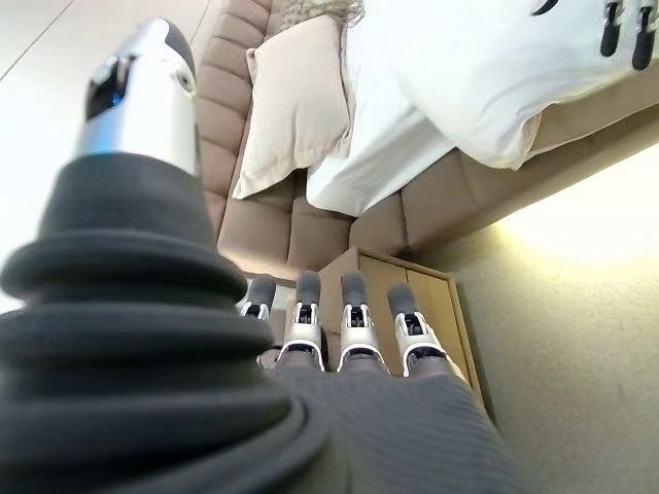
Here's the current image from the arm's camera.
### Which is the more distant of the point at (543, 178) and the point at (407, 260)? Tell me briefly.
The point at (407, 260), it's more distant.

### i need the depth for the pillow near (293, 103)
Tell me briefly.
It's about 889 millimeters away.

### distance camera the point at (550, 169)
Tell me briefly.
531 millimeters or so.

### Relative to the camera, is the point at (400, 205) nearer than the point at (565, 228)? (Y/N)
N.

